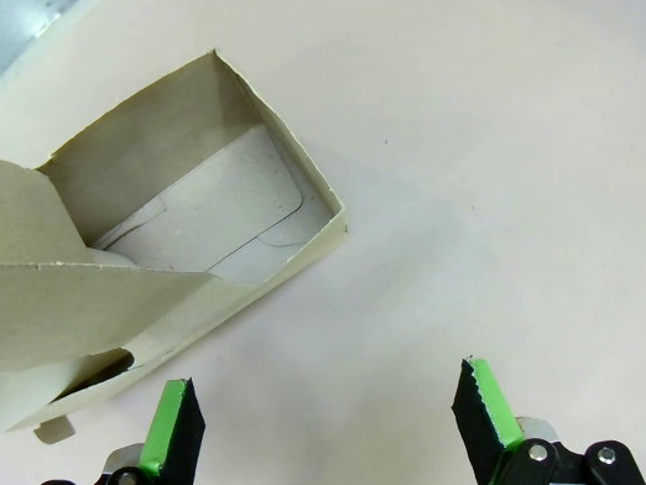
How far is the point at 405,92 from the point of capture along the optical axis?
24.6 cm

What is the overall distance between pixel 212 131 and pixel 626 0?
30.6cm

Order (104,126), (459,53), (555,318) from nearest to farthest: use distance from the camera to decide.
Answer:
(104,126) → (555,318) → (459,53)

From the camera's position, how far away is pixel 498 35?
24.5cm

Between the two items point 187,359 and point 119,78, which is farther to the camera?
point 119,78

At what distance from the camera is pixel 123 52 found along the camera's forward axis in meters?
0.268

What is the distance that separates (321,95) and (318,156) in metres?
0.037

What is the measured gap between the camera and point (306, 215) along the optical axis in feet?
0.794

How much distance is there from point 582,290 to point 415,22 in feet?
0.608

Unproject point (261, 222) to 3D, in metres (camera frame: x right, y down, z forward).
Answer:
(-0.033, -0.011, 0.244)

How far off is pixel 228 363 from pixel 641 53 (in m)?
0.338

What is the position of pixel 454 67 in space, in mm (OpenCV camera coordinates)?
(78, -104, 245)

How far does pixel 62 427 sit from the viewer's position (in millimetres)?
243

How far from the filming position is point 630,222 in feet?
0.738

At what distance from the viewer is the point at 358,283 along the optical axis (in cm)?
23.6

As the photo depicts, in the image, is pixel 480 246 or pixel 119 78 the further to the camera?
pixel 119 78

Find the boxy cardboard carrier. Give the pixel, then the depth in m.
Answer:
[192,231], 0.248 m

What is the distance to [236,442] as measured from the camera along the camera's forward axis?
232 mm
